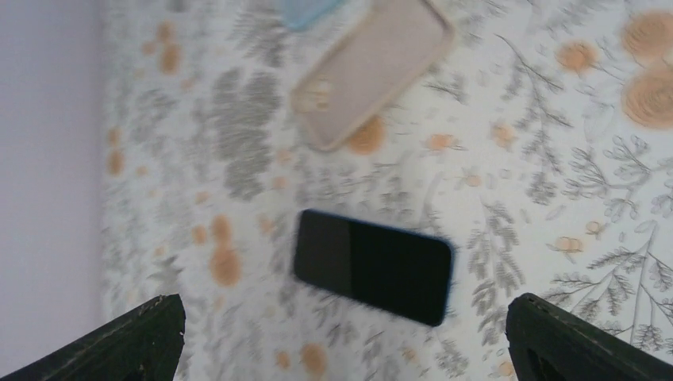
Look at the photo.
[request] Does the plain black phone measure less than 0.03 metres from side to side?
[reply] Nope
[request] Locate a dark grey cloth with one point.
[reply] No dark grey cloth in view, so I can't say.
